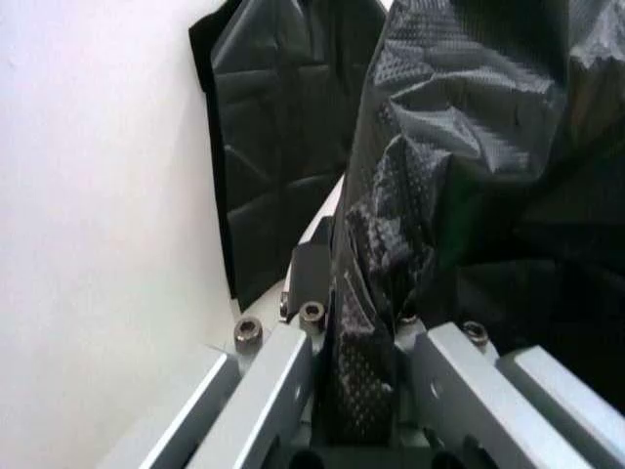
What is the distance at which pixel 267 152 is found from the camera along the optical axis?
0.417 meters

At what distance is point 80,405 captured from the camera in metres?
0.395

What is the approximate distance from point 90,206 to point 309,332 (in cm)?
35.5

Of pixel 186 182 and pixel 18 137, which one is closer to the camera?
pixel 18 137

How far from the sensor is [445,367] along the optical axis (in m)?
0.073

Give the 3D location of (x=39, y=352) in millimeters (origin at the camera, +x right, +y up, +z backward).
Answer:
(-309, -98, -356)

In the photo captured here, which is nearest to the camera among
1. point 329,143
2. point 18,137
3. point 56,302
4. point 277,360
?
point 277,360

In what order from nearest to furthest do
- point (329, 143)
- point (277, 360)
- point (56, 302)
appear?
point (277, 360), point (56, 302), point (329, 143)

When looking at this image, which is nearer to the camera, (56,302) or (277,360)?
(277,360)

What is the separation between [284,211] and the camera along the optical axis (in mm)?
457

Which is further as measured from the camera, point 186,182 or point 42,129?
point 186,182

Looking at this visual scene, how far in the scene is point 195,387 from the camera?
0.236 feet

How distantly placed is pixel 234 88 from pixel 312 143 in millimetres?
128

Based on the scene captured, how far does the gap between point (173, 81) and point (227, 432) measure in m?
0.372

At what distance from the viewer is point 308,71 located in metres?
0.427

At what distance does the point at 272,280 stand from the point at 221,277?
2.99 inches

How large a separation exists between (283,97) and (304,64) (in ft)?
0.146

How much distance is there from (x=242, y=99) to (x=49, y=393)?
1.143 feet

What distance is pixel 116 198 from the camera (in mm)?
361

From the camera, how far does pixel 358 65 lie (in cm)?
46.6

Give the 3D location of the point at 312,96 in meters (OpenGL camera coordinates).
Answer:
(0.002, 0.146, -0.439)

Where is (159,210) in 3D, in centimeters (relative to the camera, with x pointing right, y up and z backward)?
(-18.8, 2.4, -39.1)

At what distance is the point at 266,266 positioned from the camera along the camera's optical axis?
0.462 meters
